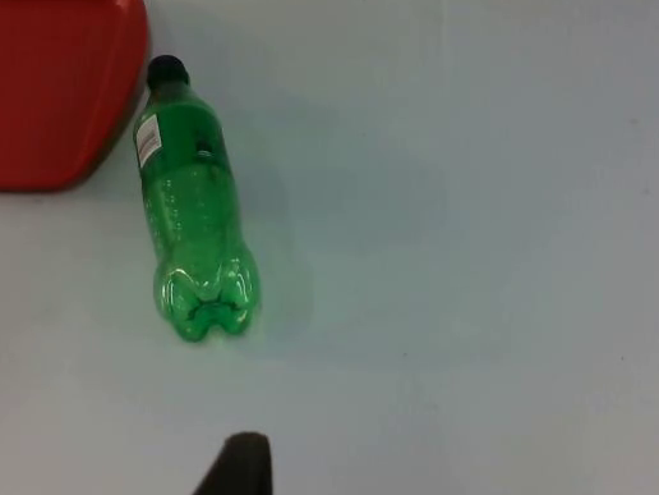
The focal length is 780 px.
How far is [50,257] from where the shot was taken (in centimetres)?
51.4

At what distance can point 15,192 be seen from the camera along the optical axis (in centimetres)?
55.4

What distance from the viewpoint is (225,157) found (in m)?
0.51

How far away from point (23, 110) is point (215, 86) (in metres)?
0.15

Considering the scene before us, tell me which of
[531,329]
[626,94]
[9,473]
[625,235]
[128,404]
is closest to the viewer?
[9,473]

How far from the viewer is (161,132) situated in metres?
0.51

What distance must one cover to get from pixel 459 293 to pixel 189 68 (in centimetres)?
30.8

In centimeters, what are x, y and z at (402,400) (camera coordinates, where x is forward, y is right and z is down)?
(44.6, 4.2, 8.8)

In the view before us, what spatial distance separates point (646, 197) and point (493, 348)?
17.8cm

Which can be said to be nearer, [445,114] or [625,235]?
[625,235]

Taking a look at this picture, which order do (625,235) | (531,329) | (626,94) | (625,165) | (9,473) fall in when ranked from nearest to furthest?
(9,473)
(531,329)
(625,235)
(625,165)
(626,94)

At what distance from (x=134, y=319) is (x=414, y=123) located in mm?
266

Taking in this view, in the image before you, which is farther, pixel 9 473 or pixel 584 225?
pixel 584 225

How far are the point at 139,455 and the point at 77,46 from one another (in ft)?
1.28

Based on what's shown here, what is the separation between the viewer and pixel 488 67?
65.7cm

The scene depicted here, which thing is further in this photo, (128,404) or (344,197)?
(344,197)

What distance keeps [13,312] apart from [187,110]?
17.2 centimetres

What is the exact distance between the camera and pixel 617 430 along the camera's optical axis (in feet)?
1.43

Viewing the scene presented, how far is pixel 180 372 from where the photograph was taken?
17.96 inches

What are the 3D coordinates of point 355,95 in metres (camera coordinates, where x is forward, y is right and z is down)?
(0.631, 0.021, -0.122)

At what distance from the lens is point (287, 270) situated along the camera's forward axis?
0.51 metres

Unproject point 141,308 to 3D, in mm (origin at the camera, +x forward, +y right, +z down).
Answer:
(488, -119, 39)

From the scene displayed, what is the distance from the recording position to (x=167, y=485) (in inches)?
16.14
